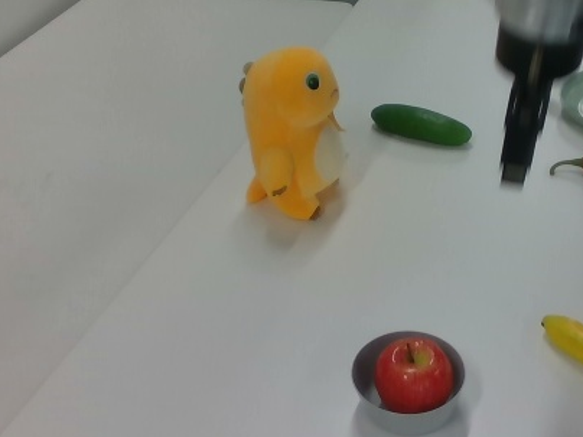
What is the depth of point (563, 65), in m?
0.734
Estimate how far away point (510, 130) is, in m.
0.750
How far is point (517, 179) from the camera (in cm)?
80.9
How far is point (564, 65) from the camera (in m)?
0.735
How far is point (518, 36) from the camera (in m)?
0.723
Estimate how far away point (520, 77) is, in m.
0.748
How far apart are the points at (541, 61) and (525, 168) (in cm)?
9.6
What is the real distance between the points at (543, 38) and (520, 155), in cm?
10.5
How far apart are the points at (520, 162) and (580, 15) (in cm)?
14.2
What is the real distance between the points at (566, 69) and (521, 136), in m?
0.067
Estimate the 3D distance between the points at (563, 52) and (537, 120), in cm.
5.9
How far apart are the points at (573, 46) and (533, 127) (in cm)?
7.3
